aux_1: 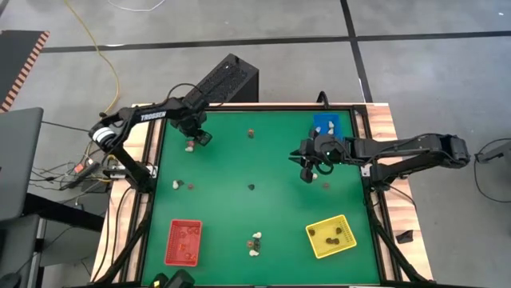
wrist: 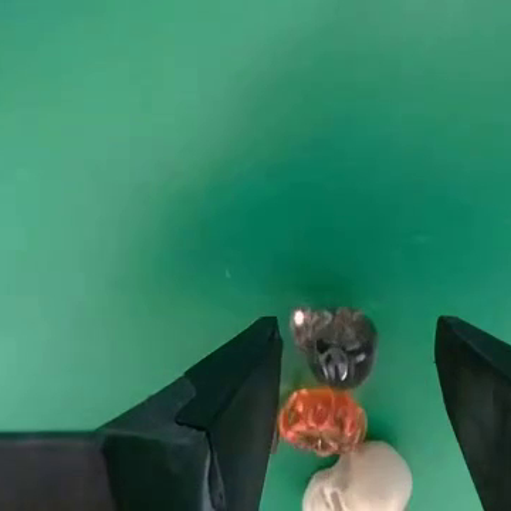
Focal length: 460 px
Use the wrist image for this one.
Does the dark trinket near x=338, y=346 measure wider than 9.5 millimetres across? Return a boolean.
True
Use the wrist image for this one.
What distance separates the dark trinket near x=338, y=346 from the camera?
117 millimetres
